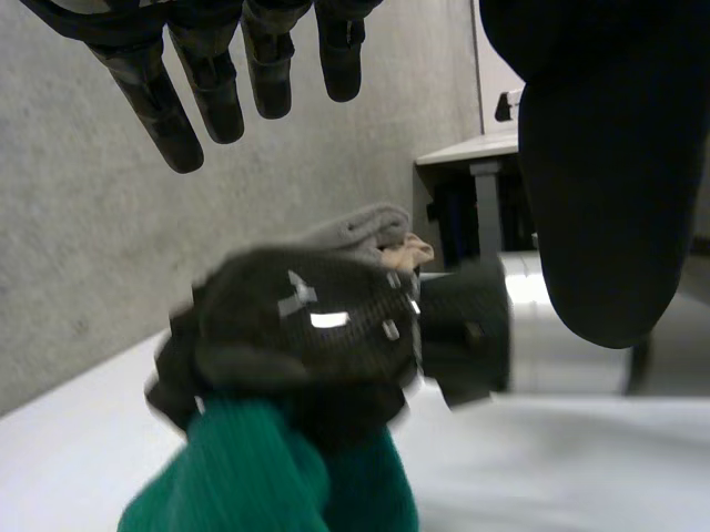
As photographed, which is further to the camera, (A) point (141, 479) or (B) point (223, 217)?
(B) point (223, 217)

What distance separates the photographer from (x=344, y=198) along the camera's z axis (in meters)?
1.36

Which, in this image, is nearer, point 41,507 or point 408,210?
point 41,507

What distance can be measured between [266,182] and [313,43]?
0.46m

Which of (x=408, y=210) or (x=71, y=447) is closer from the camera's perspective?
(x=71, y=447)

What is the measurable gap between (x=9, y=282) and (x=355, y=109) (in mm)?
1085

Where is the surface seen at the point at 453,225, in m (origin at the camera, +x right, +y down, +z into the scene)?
(0.451, -0.206, 2.027)

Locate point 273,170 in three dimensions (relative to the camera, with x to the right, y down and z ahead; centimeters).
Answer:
(-20.6, -24.8, 108.2)

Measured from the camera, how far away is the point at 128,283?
763 millimetres

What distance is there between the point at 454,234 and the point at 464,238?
50mm

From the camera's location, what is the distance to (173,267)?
842 mm

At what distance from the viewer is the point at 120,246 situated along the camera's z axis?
2.456ft

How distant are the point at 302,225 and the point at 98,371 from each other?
2.067 ft

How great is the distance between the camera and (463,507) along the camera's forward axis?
33.3 cm

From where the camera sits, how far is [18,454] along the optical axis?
50.6cm

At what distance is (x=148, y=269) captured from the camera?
794 millimetres

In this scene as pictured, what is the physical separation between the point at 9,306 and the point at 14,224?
0.385 ft

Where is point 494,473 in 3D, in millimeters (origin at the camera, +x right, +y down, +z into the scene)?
(114, 170, 359)

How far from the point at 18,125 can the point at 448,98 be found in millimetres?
1942

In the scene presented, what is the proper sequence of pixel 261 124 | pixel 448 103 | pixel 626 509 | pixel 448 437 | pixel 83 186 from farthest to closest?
pixel 448 103 → pixel 261 124 → pixel 83 186 → pixel 448 437 → pixel 626 509

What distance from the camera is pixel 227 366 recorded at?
0.15m

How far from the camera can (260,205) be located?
1045mm

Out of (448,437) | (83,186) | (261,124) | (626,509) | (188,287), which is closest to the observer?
(626,509)
